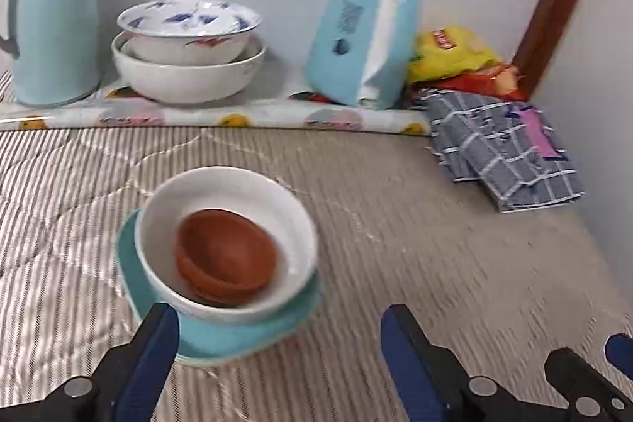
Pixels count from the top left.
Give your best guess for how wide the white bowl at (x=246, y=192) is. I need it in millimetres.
It measures about 123 millimetres.
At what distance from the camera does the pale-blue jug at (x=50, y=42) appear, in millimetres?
That's 367 millimetres.
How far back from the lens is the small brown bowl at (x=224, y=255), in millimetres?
Maybe 269 millimetres.
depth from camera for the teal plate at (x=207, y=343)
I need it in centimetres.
About 25.3 centimetres from the camera.
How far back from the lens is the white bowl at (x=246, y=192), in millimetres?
295 millimetres.
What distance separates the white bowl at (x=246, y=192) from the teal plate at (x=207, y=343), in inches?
Around 4.6 inches, point to point.
